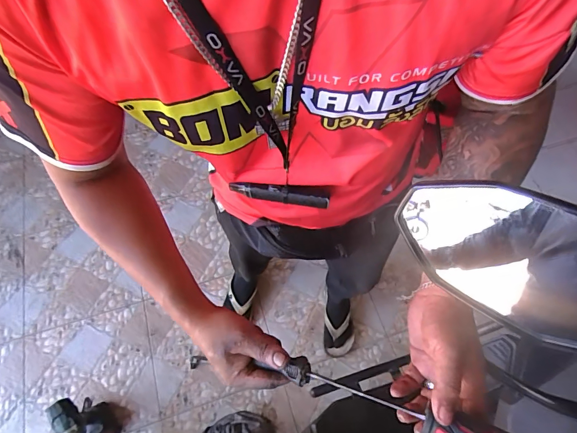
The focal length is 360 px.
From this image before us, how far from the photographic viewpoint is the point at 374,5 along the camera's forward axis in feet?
0.767

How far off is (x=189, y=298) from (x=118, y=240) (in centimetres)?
10.8

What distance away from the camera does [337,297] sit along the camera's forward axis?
123.6cm

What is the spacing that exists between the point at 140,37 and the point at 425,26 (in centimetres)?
18.8

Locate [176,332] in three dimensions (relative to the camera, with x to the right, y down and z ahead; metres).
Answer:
(-0.417, 0.430, 1.366)

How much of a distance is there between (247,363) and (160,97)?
297 millimetres

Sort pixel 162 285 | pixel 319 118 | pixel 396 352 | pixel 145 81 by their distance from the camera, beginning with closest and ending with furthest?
1. pixel 145 81
2. pixel 319 118
3. pixel 162 285
4. pixel 396 352

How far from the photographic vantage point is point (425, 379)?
38.8 centimetres

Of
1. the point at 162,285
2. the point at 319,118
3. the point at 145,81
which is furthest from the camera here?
the point at 162,285

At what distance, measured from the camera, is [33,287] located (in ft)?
4.836

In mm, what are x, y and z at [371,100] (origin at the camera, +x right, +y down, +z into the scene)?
(69, -96, 301)

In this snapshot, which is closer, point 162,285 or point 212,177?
point 162,285

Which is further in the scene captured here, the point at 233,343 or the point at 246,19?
the point at 233,343

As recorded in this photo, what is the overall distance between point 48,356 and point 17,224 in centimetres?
61.1

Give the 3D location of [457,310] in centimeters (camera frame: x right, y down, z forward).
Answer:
(16.6, 9.2, 35.4)

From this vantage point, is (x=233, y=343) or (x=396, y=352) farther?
(x=396, y=352)

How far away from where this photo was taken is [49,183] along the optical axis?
165.2 cm

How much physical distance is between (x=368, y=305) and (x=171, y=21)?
1322mm

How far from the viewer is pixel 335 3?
23.5 cm

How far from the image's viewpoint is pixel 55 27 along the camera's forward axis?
0.798 feet

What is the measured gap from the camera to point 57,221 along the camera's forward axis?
1.566 m

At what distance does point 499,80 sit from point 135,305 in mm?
1418

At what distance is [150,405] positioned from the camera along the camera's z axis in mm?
1256
